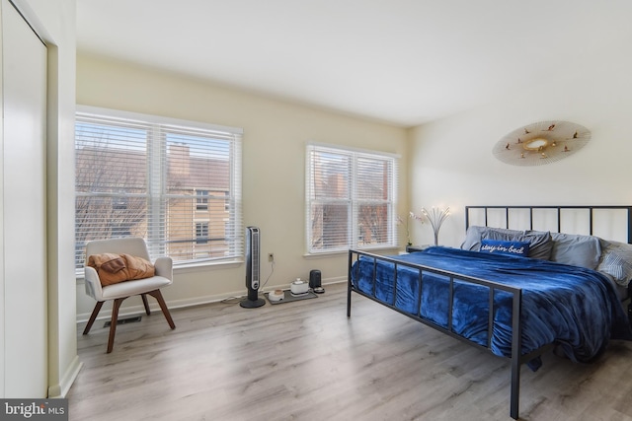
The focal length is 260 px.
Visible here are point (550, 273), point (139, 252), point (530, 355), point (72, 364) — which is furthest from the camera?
point (139, 252)

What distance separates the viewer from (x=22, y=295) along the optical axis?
1.24 meters

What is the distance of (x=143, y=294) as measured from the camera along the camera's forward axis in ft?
8.04

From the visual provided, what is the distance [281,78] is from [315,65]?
449 millimetres

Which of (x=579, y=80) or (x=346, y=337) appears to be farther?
(x=579, y=80)

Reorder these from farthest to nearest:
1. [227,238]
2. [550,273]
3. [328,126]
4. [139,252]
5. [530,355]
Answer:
[328,126]
[227,238]
[139,252]
[550,273]
[530,355]

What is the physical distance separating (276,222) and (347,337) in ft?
5.70

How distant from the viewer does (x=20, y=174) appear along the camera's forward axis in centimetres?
124

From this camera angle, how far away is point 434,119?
4.15m

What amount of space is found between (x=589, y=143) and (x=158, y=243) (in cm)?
469

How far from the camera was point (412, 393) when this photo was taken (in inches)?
62.0

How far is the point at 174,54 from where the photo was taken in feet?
8.12

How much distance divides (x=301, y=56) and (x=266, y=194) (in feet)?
5.39

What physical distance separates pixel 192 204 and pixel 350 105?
8.03ft

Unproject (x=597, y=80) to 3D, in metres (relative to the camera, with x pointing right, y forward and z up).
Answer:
(2.84, 2.61, 1.31)

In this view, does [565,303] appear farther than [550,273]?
No

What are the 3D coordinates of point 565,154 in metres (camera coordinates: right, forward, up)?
(2.75, 2.86, 0.62)

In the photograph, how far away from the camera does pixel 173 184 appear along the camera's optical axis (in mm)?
2916

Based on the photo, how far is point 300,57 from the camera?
2.52 metres

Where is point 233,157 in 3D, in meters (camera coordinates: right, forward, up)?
(-1.02, 3.22, 0.66)

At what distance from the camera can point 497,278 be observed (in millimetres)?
1995

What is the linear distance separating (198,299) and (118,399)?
4.90 ft
